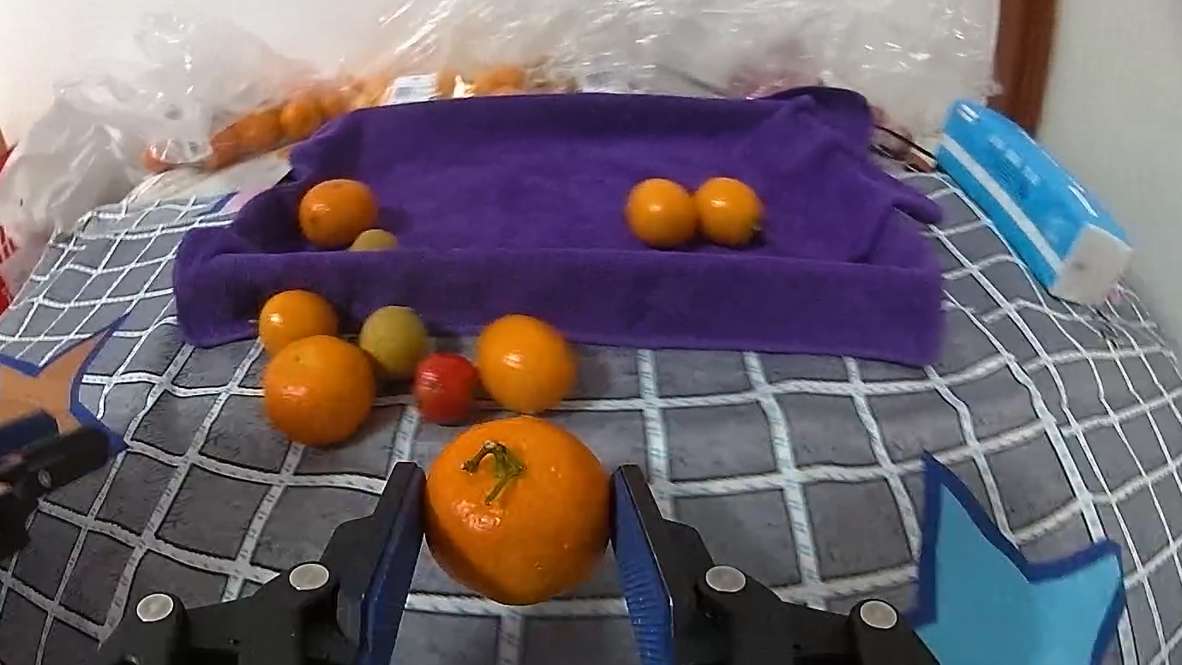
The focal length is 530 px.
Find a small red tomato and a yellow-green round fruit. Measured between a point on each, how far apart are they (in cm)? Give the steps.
Small red tomato: pixel (446, 386), depth ≈ 17.2 cm
Yellow-green round fruit: pixel (394, 339), depth ≈ 18.6 cm
Offset across the image ≈ 2.6 cm
Depth offset = 18.6 - 17.2 = 1.4 cm
Total distance = √(offset across the image² + depth offset²) = √(2.6² + 1.4²) = 3.0 cm
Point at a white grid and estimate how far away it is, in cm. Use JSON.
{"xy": [765, 446], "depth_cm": 15.8}
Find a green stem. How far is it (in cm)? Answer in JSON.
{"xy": [507, 464], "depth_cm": 10.3}
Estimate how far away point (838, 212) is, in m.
0.233
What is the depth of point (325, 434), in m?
0.169
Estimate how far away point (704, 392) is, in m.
0.181
